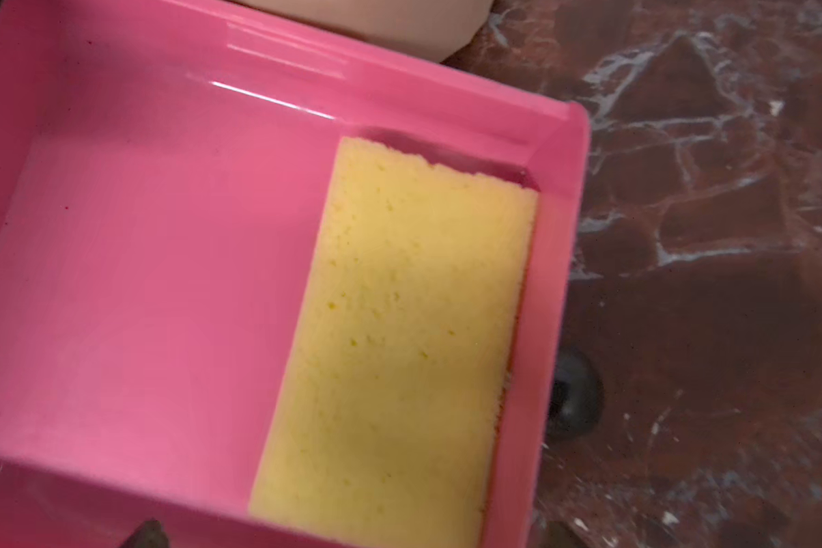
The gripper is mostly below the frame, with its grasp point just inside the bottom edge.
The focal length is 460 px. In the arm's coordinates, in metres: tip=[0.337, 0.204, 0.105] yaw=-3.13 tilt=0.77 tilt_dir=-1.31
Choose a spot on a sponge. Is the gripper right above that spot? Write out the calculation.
Sponge: at (374, 467)
Going straight down, the gripper lands at: (387, 503)
Offset right in the image ≈ -0.004 m
Offset up in the image ≈ 0.010 m
Image right, in the arm's axes = (cos(yaw), sin(yaw)) = (cos(-3.13), sin(-3.13)) = (-1.000, -0.012)
Image up, in the arm's axes = (-sin(yaw), cos(yaw)) = (0.012, -1.000)
Move = offset right × image right + offset up × image up = -0.004 × (-1.000, -0.012) + 0.010 × (0.012, -1.000) = (0.004, -0.010) m
Goal = tip + move = (0.337, 0.204) + (0.004, -0.010) = (0.341, 0.194) m
Length of the move = √(0.004² + (-0.010)²) = 0.011 m
Lined up (within 0.02 m)? 0.011 < 0.02, so yes
